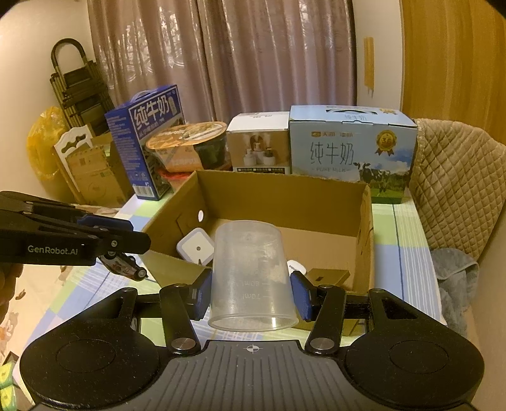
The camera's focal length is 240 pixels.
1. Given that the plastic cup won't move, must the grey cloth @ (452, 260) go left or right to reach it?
left
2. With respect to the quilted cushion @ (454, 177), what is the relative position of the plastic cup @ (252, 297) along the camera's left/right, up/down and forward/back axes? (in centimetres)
54.2cm to the left, 15.1cm down, 34.0cm back
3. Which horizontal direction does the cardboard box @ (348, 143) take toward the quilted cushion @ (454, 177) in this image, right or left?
right
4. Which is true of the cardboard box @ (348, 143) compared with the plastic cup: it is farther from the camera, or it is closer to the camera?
farther
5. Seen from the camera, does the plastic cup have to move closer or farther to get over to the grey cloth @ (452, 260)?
farther
